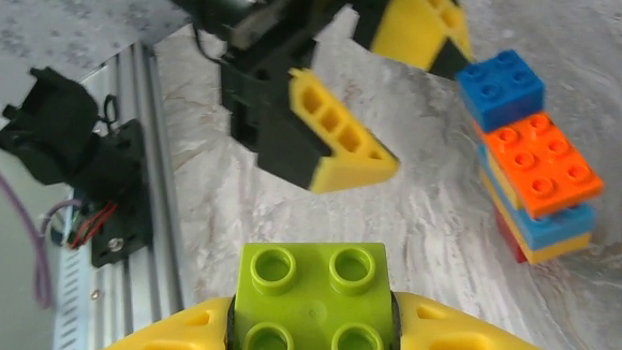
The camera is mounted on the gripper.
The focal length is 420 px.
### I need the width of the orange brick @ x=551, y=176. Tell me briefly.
Best guess: 3.3 cm.

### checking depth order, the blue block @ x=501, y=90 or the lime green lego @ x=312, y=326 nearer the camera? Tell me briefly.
The lime green lego, it seems.

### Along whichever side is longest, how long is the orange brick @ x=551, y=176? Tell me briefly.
Around 4.8 cm, longest side.

